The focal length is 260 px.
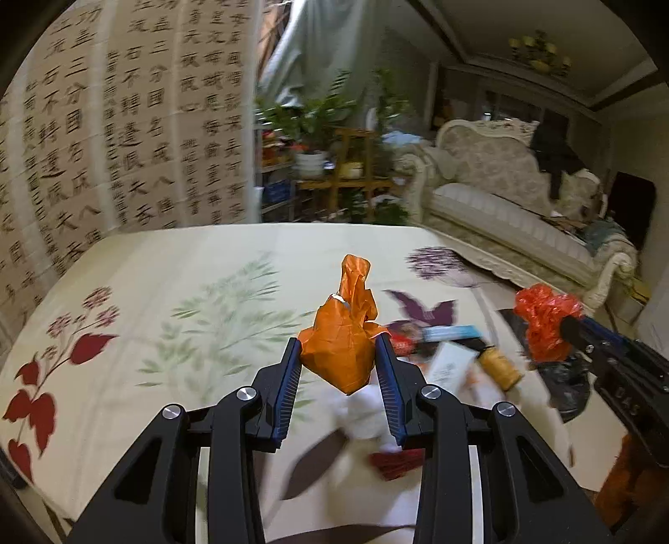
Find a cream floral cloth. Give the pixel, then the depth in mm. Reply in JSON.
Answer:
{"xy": [167, 293], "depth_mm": 293}

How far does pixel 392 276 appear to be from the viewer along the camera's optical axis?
0.367 metres

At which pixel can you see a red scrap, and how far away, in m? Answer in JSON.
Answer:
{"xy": [397, 465], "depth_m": 0.145}

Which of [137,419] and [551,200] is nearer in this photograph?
[137,419]

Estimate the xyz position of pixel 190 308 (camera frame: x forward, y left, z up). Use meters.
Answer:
(0.279, 0.181, -0.033)

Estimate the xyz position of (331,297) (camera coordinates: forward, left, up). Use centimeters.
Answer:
(12.2, 0.3, -0.8)

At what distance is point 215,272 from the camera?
34.2 centimetres

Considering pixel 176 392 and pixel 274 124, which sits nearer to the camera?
pixel 176 392

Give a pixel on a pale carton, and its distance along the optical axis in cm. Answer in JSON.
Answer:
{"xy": [450, 364], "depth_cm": 21.2}

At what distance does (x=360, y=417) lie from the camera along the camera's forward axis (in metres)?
0.196

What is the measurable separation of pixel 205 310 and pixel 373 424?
225 millimetres

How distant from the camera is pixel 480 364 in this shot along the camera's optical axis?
0.800 feet

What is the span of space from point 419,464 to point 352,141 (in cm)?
133.5

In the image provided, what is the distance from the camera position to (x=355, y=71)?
4.008 ft

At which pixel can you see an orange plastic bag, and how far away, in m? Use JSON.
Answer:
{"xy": [341, 339], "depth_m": 0.105}

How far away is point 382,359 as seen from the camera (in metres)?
0.097

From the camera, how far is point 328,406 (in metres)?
0.203

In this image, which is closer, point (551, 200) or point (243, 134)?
point (243, 134)

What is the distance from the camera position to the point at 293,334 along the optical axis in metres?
0.266

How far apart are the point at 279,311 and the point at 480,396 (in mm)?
241

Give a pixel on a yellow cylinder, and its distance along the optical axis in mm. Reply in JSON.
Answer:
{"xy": [500, 368], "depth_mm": 217}

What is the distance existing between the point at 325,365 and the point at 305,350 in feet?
0.038
